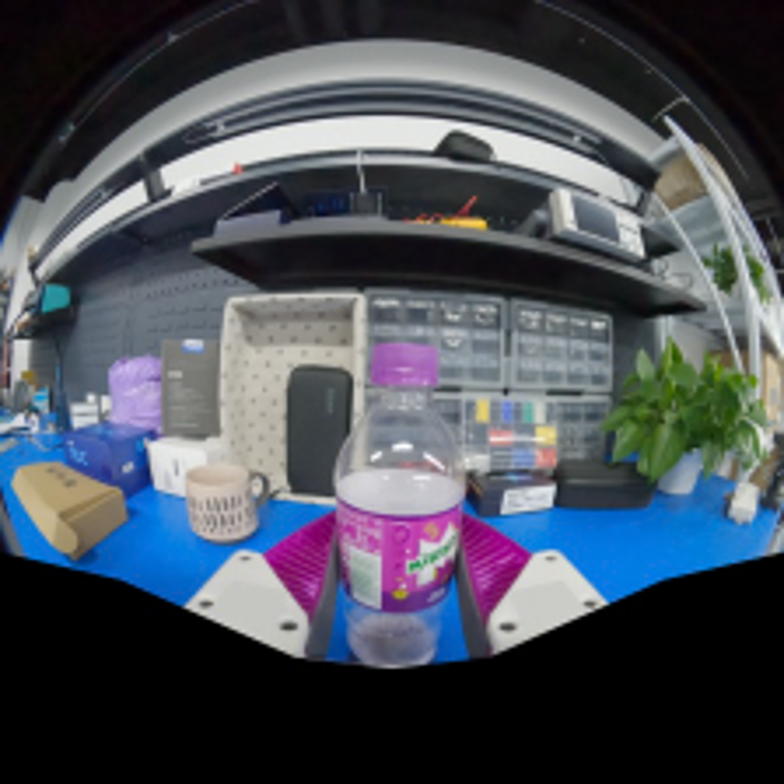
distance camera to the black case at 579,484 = 427 mm
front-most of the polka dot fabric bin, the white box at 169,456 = the white box
